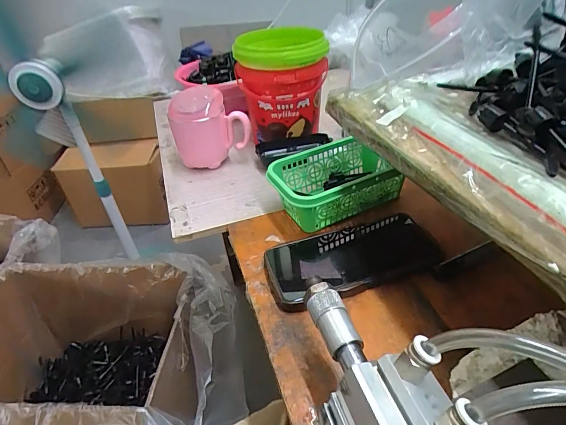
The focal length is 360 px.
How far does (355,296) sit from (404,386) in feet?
0.522

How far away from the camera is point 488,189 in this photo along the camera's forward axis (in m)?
0.210

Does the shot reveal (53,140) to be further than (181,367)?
Yes

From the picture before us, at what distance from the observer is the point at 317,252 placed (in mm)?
419

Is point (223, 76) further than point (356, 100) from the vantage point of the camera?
Yes

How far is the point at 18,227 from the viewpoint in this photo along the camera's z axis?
0.966m

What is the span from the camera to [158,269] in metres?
0.763

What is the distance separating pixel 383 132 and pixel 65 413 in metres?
0.587

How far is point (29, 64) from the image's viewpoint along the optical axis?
31.79 inches

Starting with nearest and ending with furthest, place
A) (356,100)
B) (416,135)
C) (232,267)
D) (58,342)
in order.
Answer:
(416,135), (356,100), (58,342), (232,267)

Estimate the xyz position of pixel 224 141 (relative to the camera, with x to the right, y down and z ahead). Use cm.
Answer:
(-8.3, -10.1, 51.7)

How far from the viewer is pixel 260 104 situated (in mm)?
520

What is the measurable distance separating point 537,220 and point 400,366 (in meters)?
0.099

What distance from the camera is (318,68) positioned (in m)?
0.502

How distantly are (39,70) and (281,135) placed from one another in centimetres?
63.7

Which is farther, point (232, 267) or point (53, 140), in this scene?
point (53, 140)

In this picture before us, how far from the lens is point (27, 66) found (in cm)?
81.1

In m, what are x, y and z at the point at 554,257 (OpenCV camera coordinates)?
(0.127, 0.021, 0.170)

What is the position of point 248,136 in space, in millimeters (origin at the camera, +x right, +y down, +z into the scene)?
(-52, -114, 549)

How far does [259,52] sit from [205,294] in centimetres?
42.2

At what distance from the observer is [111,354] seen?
2.835ft

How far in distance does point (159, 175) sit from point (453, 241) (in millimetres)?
1321

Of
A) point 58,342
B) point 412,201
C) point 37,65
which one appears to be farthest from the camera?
point 58,342
